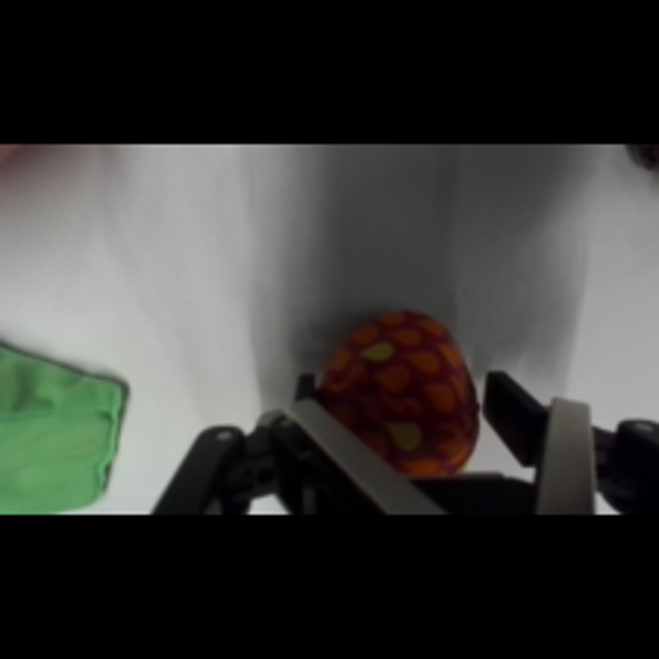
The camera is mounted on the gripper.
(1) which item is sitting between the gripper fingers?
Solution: the rounded orange and dark red object
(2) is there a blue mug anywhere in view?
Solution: no, no blue mug
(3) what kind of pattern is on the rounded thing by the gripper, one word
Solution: scales
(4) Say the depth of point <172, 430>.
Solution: It's about 18.3 cm away.
